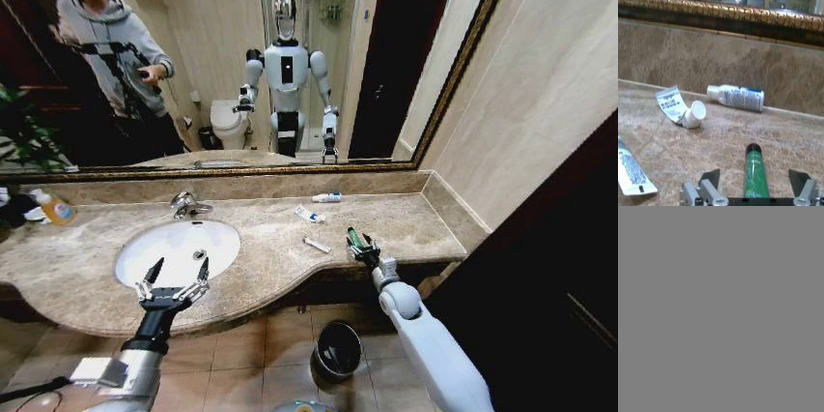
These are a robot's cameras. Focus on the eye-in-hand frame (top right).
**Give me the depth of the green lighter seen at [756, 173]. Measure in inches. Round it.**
approximately 9 in

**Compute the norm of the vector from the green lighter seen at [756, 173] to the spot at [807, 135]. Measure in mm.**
approximately 195 mm

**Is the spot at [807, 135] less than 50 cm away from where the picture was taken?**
yes

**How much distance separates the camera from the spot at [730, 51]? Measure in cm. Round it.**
approximately 48 cm

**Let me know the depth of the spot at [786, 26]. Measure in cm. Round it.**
approximately 43 cm

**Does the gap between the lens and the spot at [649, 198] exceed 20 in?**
no

